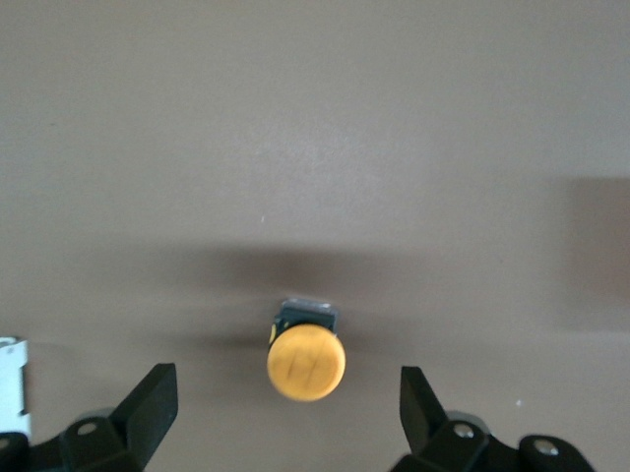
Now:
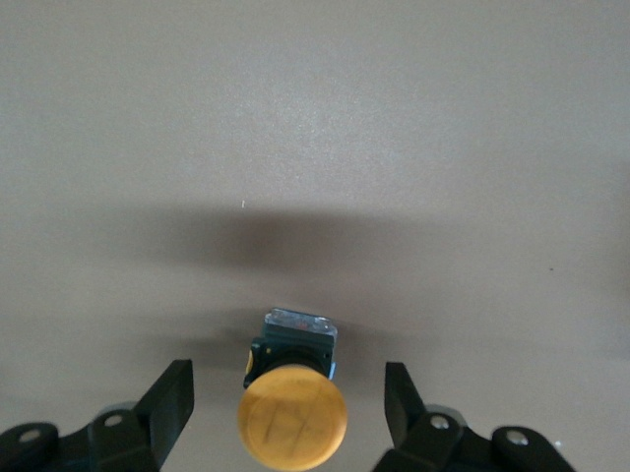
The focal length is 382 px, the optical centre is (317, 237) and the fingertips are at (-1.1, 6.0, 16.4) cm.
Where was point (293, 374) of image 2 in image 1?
[306, 329]
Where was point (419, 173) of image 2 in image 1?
[395, 191]
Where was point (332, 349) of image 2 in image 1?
[334, 323]
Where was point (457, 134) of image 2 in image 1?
[421, 161]
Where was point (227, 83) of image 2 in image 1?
[249, 129]
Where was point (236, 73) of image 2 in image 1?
[256, 122]
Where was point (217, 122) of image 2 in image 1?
[240, 159]
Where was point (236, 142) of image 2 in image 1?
[256, 173]
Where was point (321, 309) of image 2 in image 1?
[325, 298]
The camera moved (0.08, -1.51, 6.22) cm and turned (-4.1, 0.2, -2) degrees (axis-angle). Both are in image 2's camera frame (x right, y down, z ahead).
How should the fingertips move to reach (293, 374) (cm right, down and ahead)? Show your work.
Same point in image 1: (306, 329)
Lens distortion: small
With the camera's turn undone = (306, 329) rotated by (4.1, -0.2, 2) degrees = (302, 300)
Disparity in y = 300 - 374 = -74 px
Pixels from centre = 300 - 237 = 63 px
Depth = (focal length · move down - pixels from centre · move ahead) / disparity = (382 · (-1.51) - 63 · 6.22) / (-74) = (-576.82 - 391.86) / (-74) = -968.68 / (-74) = 13.1 cm
Right of the camera = (x - centre x) · depth / focal length = (293 - 317) · 13.1 / 382 = -0.8 cm
Down from the camera = (y - centre y) · depth / focal length = (374 - 237) · 13.1 / 382 = 4.7 cm
From the fingertips = (right, down, depth) - fingertips = (-0.8, 4.7, 13.1) - (-1.1, 6.0, 16.4) = (0.3, -1.3, -3.3) cm
Between the fingers? maybe
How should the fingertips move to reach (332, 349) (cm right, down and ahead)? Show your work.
Same point in image 1: (334, 323)
Lens distortion: small
With the camera's turn undone = (334, 323) rotated by (4.1, -0.2, 2) degrees = (330, 295)
Disparity in y = 295 - 349 = -54 px
Pixels from centre = 295 - 237 = 58 px
Depth = (focal length · move down - pixels from centre · move ahead) / disparity = (382 · (-1.51) - 58 · 6.22) / (-54) = (-576.82 - 360.76) / (-54) = -937.58 / (-54) = 17.4 cm
Right of the camera = (x - centre x) · depth / focal length = (332 - 317) · 17.4 / 382 = 0.7 cm
Down from the camera = (y - centre y) · depth / focal length = (349 - 237) · 17.4 / 382 = 5.1 cm
From the fingertips = (right, down, depth) - fingertips = (0.7, 5.1, 17.4) - (-1.1, 6.0, 16.4) = (1.8, -0.9, 1.0) cm
Between the fingers? maybe
